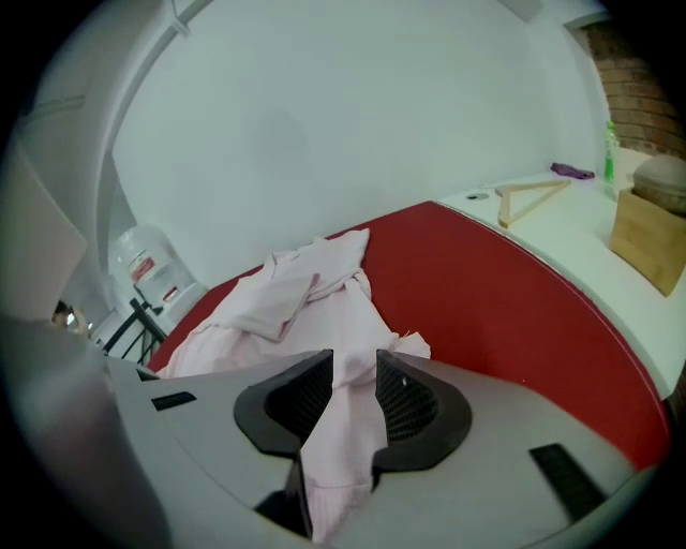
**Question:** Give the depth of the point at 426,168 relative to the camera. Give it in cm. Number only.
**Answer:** 42.6

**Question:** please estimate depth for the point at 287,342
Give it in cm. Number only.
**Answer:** 20.0

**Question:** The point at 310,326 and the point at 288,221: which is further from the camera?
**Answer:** point at 288,221

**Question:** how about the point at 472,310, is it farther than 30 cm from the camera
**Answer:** no

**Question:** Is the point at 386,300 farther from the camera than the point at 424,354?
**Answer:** yes

